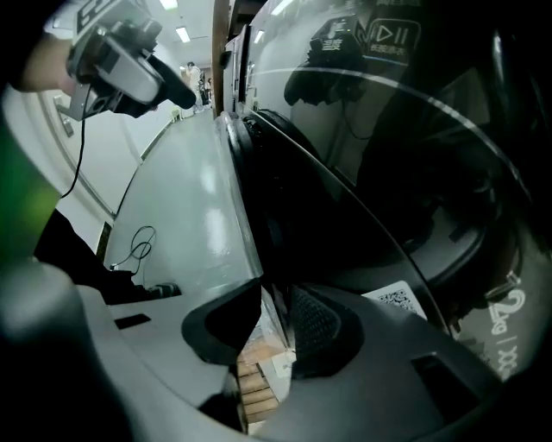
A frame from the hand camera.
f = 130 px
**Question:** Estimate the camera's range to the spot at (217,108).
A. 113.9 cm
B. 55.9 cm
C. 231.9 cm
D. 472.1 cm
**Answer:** A

